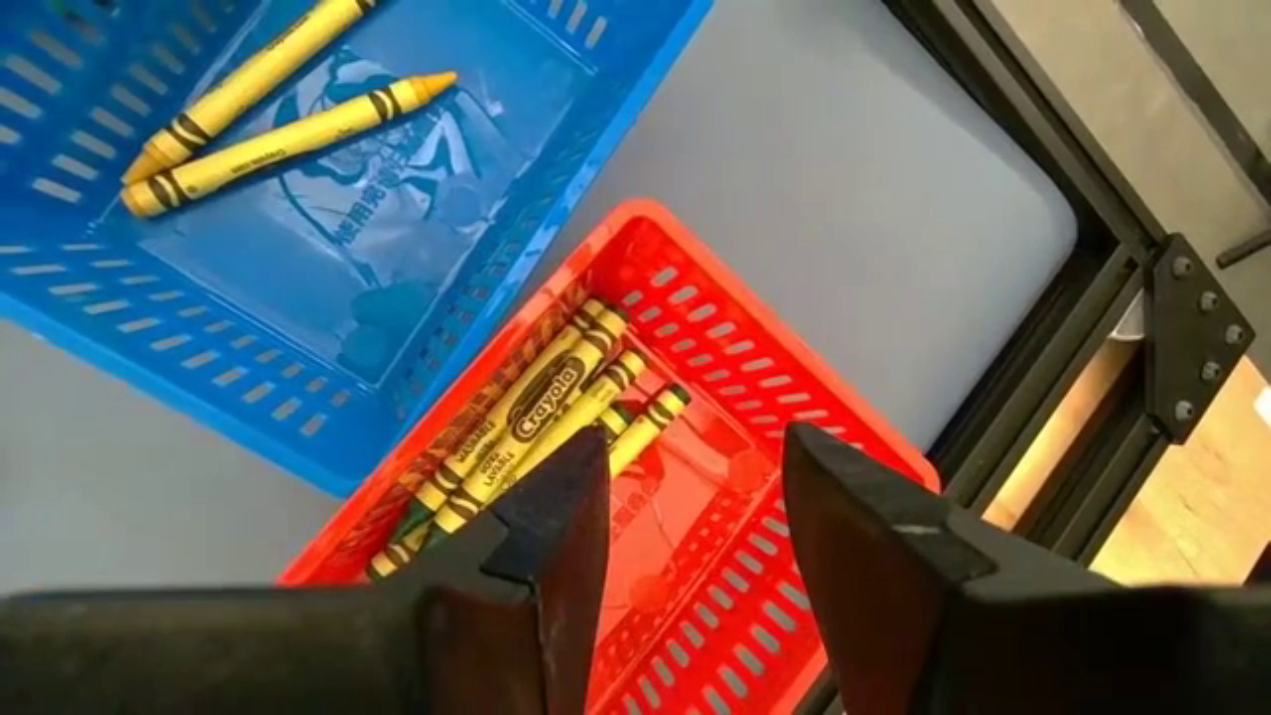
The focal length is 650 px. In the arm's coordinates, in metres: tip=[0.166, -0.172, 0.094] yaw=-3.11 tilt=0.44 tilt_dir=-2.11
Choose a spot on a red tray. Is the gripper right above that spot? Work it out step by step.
Red tray: at (707, 644)
Where the gripper would land: (587, 416)
Offset right in the image ≈ 0.033 m
Offset up in the image ≈ -0.066 m
Image right, in the arm's axes = (cos(yaw), sin(yaw)) = (cos(-3.11), sin(-3.11)) = (-1.000, -0.032)
Image up, in the arm's axes = (-sin(yaw), cos(yaw)) = (0.032, -1.000)
Move = offset right · image right + offset up · image up = 0.033 · (-1.000, -0.032) + (-0.066) · (0.032, -1.000) = (-0.035, 0.065) m
New position = tip + move = (0.166, -0.172) + (-0.035, 0.065) = (0.131, -0.107) m
Length of the move = √((-0.035)² + 0.065²) = 0.074 m
Lined up (within 0.02 m)? 0.074 ≥ 0.02, so no
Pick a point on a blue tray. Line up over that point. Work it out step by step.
Blue tray: at (292, 306)
Where the gripper would land: (587, 416)
Offset right in the image ≈ -0.085 m
Offset up in the image ≈ 0.033 m
Image right, in the arm's axes = (cos(yaw), sin(yaw)) = (cos(-3.11), sin(-3.11)) = (-1.000, -0.032)
Image up, in the arm's axes = (-sin(yaw), cos(yaw)) = (0.032, -1.000)
Move = offset right · image right + offset up · image up = -0.085 · (-1.000, -0.032) + 0.033 · (0.032, -1.000) = (0.086, -0.030) m
New position = tip + move = (0.166, -0.172) + (0.086, -0.030) = (0.252, -0.202) m
Length of the move = √(0.086² + (-0.030)²) = 0.091 m
Lined up before the move (within 0.02 m)? 0.091 ≥ 0.02, so no
